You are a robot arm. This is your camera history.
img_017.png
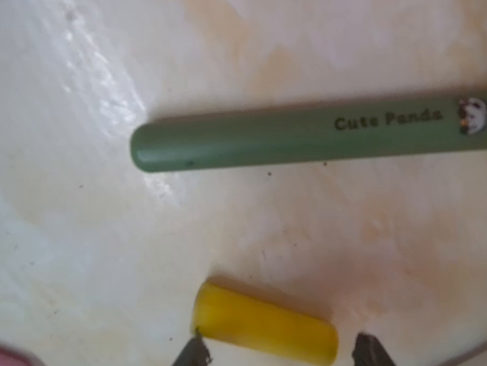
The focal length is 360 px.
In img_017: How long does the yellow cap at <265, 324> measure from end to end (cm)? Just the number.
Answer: 4
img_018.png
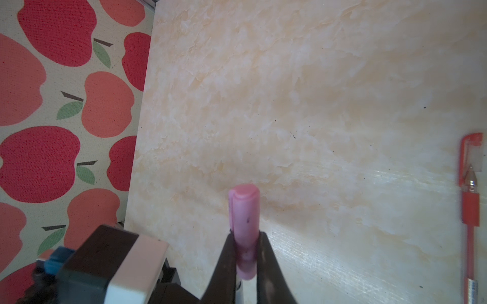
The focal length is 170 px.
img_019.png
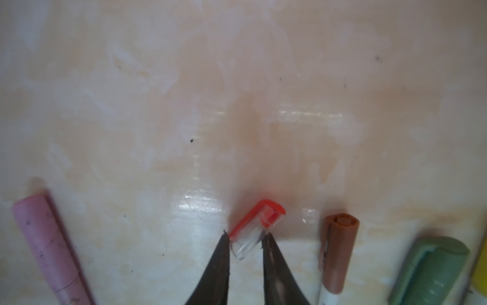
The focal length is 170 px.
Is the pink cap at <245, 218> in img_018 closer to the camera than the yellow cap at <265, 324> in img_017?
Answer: yes
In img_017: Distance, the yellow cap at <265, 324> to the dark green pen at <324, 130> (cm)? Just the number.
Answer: 6
